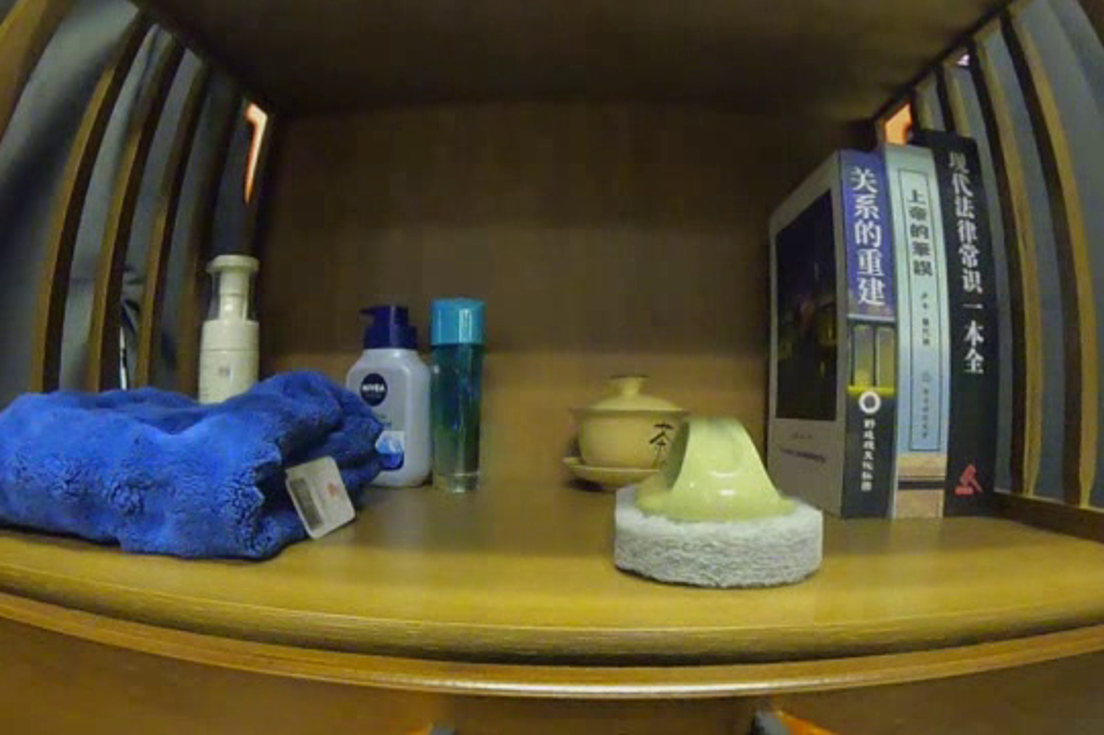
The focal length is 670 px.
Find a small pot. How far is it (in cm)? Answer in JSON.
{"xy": [635, 423], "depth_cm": 44.7}
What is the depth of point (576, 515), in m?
0.362
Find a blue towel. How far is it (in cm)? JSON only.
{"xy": [137, 468], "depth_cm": 21.0}
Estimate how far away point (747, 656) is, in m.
0.169
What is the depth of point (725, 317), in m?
0.532
